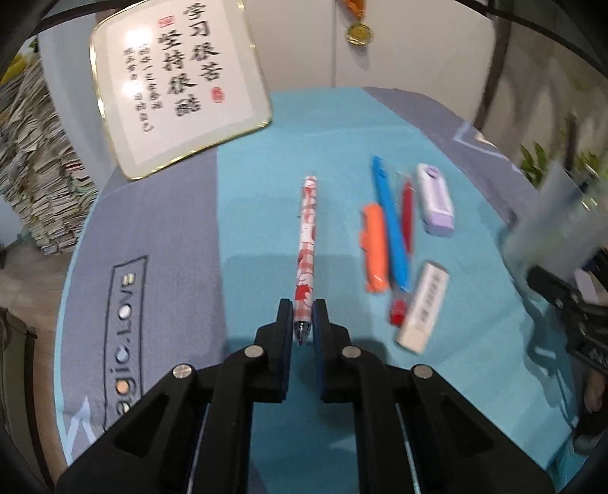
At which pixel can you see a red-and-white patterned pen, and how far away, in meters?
(307, 243), 0.147 meters

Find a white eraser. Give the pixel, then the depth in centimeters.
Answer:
(424,306), 11.7 centimeters

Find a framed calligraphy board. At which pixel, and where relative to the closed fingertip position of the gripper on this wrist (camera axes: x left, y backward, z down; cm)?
(179, 84), offset (13.8, -5.0, -21.5)

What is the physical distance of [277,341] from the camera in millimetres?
87

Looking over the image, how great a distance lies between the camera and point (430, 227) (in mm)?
154

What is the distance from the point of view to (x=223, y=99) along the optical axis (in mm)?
212

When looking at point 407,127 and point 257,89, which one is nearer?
point 257,89

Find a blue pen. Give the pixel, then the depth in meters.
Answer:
(391, 224), 0.146 meters

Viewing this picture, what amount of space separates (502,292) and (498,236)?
5.9 centimetres

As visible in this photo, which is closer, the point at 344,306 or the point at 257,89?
the point at 344,306

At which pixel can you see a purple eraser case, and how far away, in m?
(435, 203), 0.157 m

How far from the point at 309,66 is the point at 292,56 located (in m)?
0.051

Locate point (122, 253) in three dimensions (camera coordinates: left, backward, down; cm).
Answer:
(15.3, -15.3, 0.4)

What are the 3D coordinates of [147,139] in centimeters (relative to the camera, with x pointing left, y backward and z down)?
(17.3, -19.2, -11.9)

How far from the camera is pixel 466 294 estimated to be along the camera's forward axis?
0.420 ft

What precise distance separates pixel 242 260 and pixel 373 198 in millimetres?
112

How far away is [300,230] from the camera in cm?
15.5

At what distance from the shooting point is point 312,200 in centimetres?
16.8

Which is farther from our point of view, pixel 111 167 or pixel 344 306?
pixel 111 167

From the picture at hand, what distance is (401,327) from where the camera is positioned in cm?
11.8

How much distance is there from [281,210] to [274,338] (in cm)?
10.6

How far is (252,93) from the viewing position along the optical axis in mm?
223

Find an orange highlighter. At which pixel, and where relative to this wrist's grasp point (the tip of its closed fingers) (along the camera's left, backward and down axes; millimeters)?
(374, 247), offset (-43, -8, -35)
